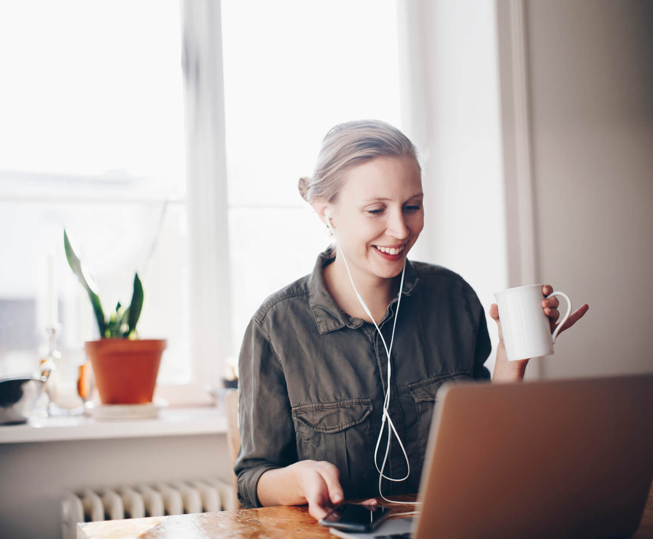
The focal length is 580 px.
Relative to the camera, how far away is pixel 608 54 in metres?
1.82

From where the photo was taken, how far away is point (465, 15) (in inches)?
71.6

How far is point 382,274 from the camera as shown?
3.66 ft

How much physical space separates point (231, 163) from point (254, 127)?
15cm

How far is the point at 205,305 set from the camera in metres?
1.88

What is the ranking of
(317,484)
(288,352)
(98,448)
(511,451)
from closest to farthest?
(511,451), (317,484), (288,352), (98,448)

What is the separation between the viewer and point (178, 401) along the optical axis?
1.84 m

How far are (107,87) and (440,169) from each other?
114cm

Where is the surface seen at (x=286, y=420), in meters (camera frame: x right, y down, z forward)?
(-0.08, 0.29, 1.11)

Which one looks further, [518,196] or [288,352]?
[518,196]

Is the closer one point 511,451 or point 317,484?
point 511,451

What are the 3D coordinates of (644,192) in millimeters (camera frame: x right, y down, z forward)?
(1022, -249, 1854)

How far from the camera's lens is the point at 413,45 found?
210 centimetres

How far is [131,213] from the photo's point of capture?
73.9 inches

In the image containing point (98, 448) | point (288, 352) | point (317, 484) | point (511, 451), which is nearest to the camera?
point (511, 451)

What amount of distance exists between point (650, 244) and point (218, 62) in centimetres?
154

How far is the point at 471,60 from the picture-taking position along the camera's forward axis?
5.88 feet

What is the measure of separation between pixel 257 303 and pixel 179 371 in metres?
0.33

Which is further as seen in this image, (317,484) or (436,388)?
(436,388)

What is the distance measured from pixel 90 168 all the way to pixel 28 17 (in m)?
0.51

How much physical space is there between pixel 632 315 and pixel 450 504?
1546mm

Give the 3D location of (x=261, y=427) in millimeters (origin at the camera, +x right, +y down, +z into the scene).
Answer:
(-124, 299, 1092)

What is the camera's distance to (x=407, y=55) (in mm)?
2102
